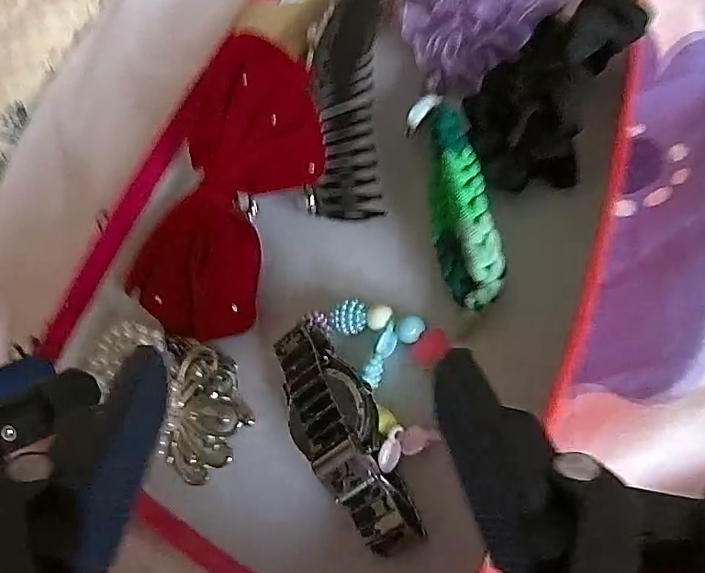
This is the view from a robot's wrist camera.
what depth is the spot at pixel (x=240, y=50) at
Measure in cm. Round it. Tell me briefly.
The camera is 21 centimetres from the spot at pixel (x=240, y=50).

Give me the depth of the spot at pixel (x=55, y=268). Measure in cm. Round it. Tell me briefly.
Estimated at 30 centimetres.

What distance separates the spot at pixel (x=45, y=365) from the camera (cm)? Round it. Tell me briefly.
It's roughly 22 centimetres from the lens.

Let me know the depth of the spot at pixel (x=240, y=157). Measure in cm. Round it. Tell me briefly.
21 centimetres or so.

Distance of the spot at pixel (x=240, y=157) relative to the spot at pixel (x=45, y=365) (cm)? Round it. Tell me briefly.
Roughly 12 centimetres in a straight line.

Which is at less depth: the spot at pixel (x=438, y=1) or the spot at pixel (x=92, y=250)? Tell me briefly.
The spot at pixel (x=438, y=1), it seems.

